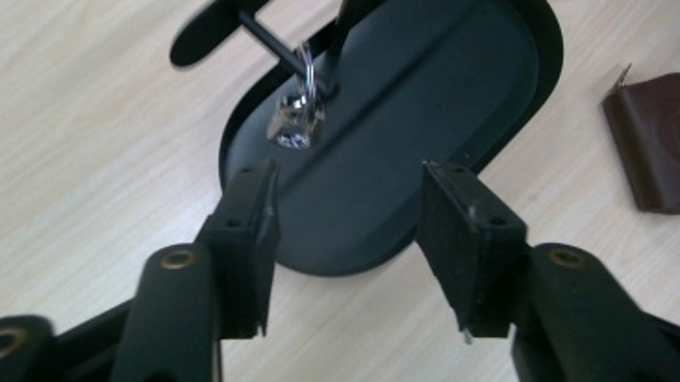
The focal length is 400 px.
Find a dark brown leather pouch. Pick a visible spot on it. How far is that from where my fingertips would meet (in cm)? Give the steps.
Where the fingertips would meet: pixel (345, 191), depth ≈ 11.4 cm
Dark brown leather pouch: pixel (653, 108), depth ≈ 30.6 cm
Ahead = object depth - fingertip depth = 30.6 - 11.4 = 19.2 cm
Right of the fingertips ≈ 25.2 cm
Down from the fingertips ≈ -5.1 cm
Straight-line distance = √(ahead² + right² + down²) = √(19.2² + 25.2² + (-5.1)²) = 32.1 cm
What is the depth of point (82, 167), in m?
0.287
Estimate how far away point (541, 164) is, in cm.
31.7
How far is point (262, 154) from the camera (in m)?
0.298
